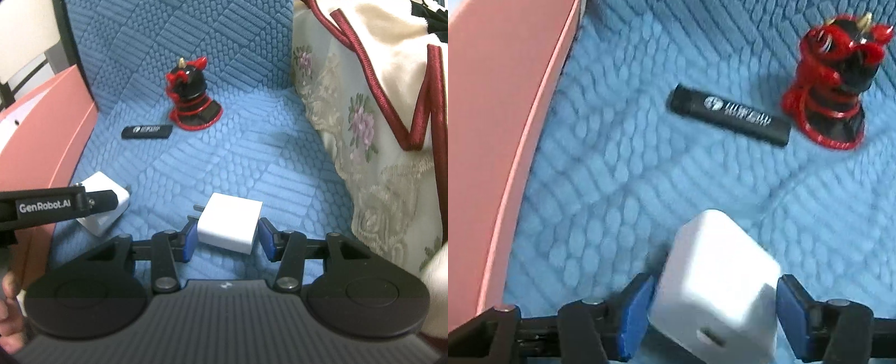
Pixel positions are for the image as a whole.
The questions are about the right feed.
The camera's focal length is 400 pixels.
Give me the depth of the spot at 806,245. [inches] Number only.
8.6
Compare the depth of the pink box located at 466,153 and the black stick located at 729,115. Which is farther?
black stick
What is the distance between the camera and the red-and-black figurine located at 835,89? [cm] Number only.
25.2
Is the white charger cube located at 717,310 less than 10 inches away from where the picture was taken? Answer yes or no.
yes
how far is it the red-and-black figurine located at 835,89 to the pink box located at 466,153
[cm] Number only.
22.8
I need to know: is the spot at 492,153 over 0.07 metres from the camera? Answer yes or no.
yes
